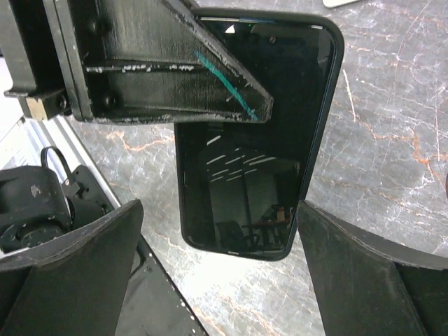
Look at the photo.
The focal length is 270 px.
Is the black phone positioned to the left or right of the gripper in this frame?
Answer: Right.
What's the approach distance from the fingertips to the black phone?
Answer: 1.6 cm.
